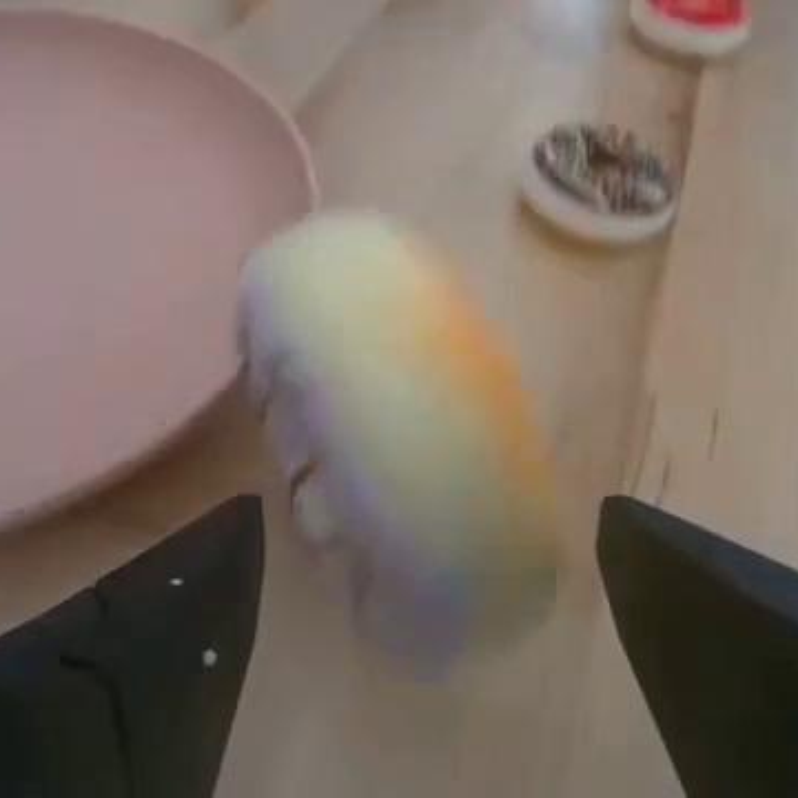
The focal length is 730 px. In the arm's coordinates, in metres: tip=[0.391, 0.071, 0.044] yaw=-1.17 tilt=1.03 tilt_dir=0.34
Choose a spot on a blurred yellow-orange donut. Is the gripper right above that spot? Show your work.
Blurred yellow-orange donut: at (402, 455)
Spot straight below the gripper: (445, 527)
Error right in the image ≈ -0.008 m
Error up in the image ≈ 0.004 m
Image right, in the arm's axes = (cos(yaw), sin(yaw)) = (cos(-1.17), sin(-1.17)) = (0.390, -0.921)
Image up, in the arm's axes = (-sin(yaw), cos(yaw)) = (0.921, 0.390)
Move = error right * image right + error up * image up = -0.008 * (0.390, -0.921) + 0.004 * (0.921, 0.390) = (0.001, 0.009) m
Target = tip + move = (0.391, 0.071) + (0.001, 0.009) = (0.392, 0.080) m
Length of the move = sqrt(0.001^2 + 0.009^2) = 0.009 m
Lined up (within 0.02 m)? 0.009 < 0.02, so yes
